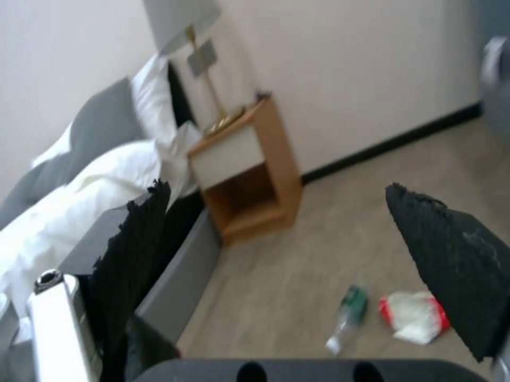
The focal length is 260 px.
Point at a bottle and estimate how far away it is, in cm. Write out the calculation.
Position in the image: (348, 318)
Edge pixels: (337, 317), (358, 325)
Apparent span = √((358 - 337)² + (325 - 317)²) = 22 px
Real span ≈ 5.7 cm
Depth = focal length × real span / apparent span = 260 × 5.7 / 22 = 67.4 cm
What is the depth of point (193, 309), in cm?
110.9
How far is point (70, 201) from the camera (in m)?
0.870
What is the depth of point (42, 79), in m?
1.827
